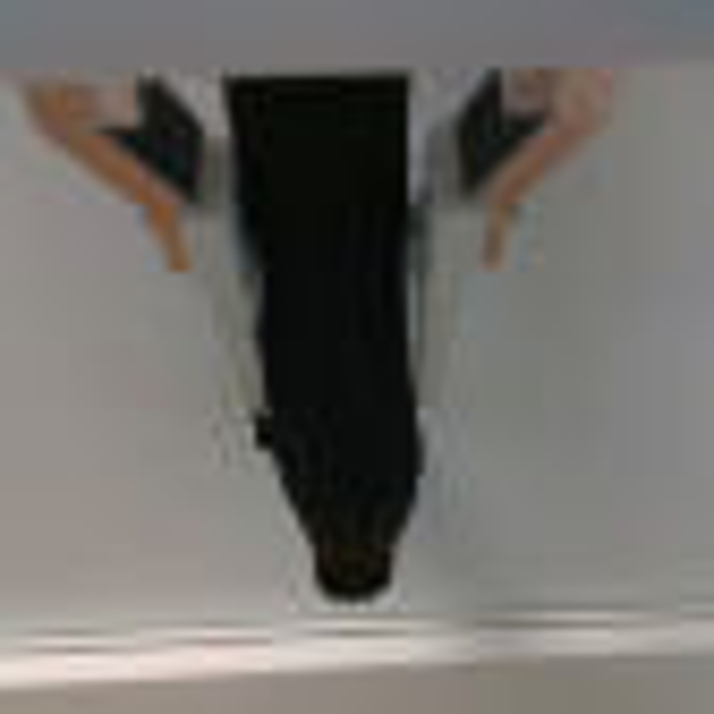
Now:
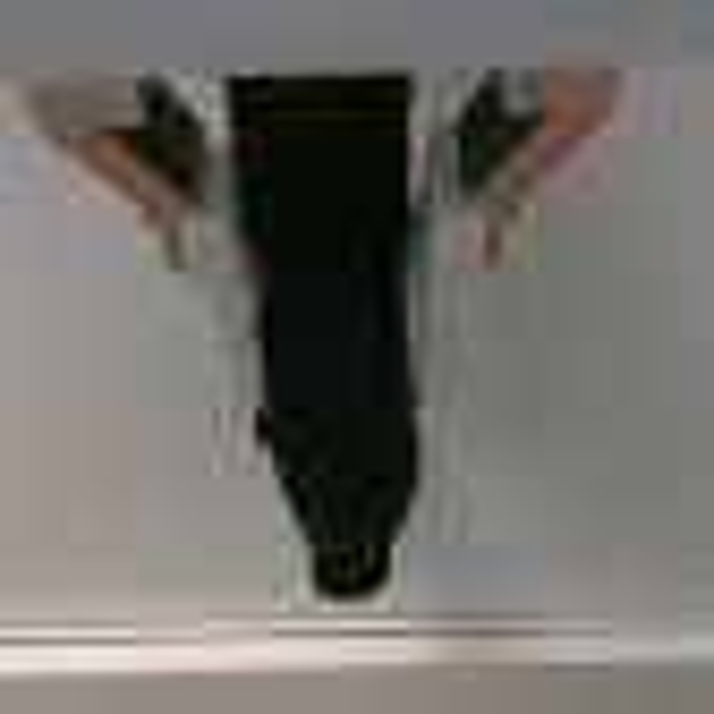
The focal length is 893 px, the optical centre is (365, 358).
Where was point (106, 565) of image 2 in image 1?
out of view
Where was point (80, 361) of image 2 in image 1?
out of view
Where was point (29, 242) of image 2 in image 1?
out of view
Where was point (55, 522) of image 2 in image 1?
out of view
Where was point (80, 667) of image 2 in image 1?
out of view
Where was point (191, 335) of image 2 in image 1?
out of view
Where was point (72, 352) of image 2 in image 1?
out of view
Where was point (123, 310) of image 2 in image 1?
out of view
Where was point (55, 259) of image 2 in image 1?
out of view
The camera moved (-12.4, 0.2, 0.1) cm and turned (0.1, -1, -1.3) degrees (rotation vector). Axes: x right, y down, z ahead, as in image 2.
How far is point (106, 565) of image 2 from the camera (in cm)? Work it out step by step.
Same point in image 1: out of view, so can't triangulate
Depth by eye ≈ 53.9 cm
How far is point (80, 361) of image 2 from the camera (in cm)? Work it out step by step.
Same point in image 1: out of view, so can't triangulate
Depth by eye ≈ 46.4 cm
